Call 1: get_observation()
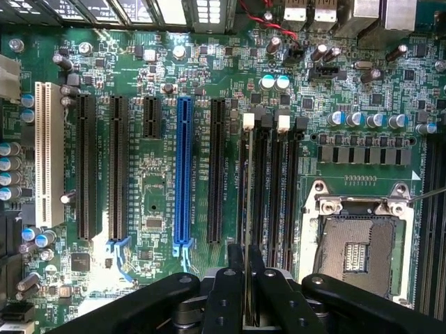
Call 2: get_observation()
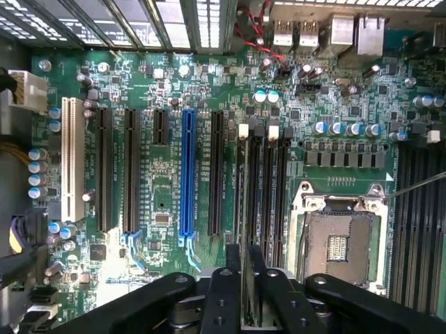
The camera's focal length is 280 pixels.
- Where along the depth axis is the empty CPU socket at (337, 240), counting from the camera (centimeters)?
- 20.9 centimeters
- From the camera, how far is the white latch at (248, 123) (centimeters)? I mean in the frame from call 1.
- 15.8 centimeters
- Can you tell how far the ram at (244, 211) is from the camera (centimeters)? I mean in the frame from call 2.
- 20.2 centimeters
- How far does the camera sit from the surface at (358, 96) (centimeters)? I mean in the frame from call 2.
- 20.6 centimeters
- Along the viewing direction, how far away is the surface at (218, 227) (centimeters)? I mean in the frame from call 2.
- 20.3 centimeters
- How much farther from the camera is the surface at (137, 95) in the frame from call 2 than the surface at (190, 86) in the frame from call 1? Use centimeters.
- 2.7 centimeters
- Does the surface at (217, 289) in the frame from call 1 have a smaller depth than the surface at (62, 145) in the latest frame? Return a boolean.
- True
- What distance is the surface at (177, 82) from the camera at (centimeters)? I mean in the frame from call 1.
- 17.4 centimeters
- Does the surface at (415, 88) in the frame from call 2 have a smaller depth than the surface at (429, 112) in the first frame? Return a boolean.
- False
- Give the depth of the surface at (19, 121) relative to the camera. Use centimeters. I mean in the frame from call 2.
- 19.2 centimeters
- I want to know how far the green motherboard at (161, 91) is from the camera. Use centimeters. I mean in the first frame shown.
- 17.4 centimeters
